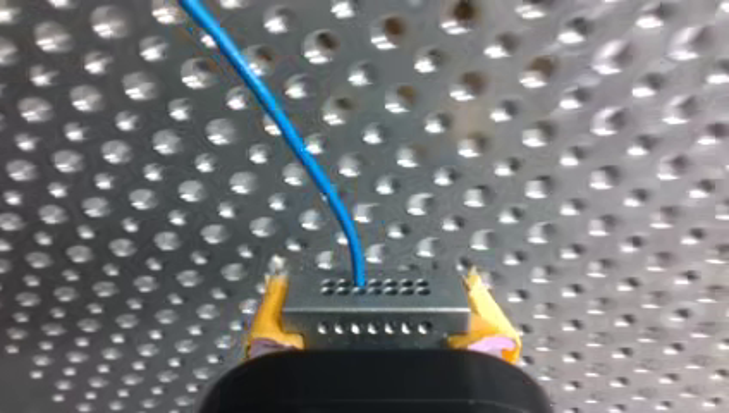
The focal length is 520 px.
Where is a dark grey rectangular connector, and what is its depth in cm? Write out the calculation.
Location: (401, 314)
Edge pixels: (284, 309), (468, 309)
Apparent size = 468 - 284 = 184 px
True size ~ 4.0 cm
Distance = focal length * true size / apparent size = 520 * 4.0 / 184 = 11.3 cm
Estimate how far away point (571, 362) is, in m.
0.23
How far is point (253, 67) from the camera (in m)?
0.16
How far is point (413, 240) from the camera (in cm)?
19.3
